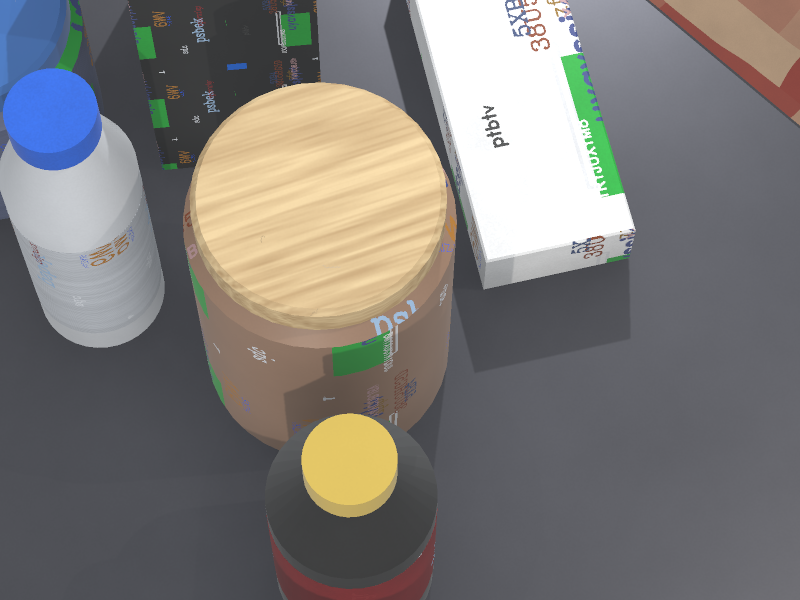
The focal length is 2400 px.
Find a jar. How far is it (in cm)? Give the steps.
Location: (321, 260)
Opposite edges: (192, 280), (455, 243)
Size in pixels = sqrt((455 - 192)**2 + (280 - 243)**2) = 266 px
Actual size ~ 8.6 cm
Depth = focal length * actual size / size in pixels = 2400 * 8.6 / 266 = 77.6 cm
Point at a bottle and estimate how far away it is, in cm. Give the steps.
Location: (352, 512)
Opposite edges: (265, 506), (436, 506)
Size in pixels = 436 - 265 = 171 px
Actual size ~ 5.5 cm
Depth = focal length * actual size / size in pixels = 2400 * 5.5 / 171 = 77.2 cm
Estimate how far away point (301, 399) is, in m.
0.813
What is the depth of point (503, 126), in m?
0.898
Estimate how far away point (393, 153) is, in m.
0.770
